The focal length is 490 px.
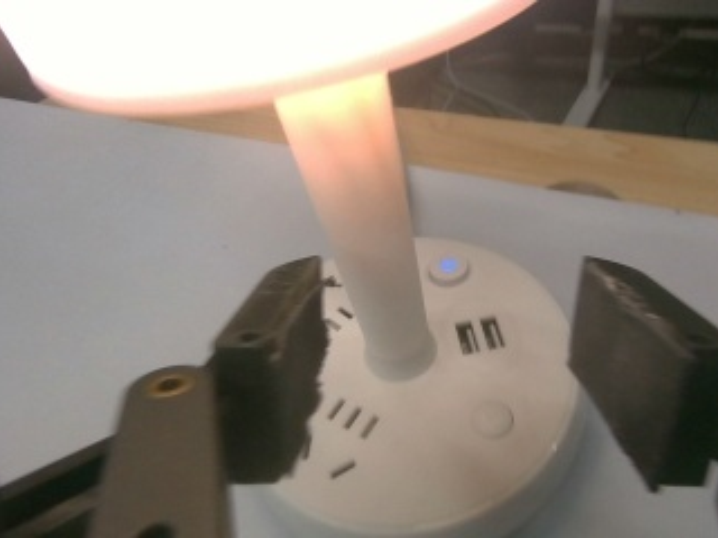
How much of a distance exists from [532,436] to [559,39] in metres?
1.877

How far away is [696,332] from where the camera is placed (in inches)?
2.60

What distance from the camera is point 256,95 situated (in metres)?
0.064

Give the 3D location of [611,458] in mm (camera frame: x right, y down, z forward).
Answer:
(83, 62, 153)

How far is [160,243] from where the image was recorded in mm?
285

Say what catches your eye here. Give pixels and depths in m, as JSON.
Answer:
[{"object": "lit lamp", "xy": [387, 225], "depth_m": 0.115}]

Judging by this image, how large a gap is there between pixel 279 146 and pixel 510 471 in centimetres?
26.9

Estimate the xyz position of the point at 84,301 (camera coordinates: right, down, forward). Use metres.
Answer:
(-0.140, 0.017, 0.262)

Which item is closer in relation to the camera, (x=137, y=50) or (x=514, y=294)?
(x=137, y=50)

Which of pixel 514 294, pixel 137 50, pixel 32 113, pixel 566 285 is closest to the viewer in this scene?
pixel 137 50

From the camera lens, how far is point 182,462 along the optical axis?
0.054m

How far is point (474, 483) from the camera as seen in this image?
0.423 feet

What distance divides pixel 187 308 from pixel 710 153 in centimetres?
31.6

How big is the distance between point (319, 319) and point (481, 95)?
5.414 ft

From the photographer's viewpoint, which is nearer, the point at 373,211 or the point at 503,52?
the point at 373,211

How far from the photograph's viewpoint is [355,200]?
0.355 feet

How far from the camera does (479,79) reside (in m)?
1.654

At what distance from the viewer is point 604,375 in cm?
8.5
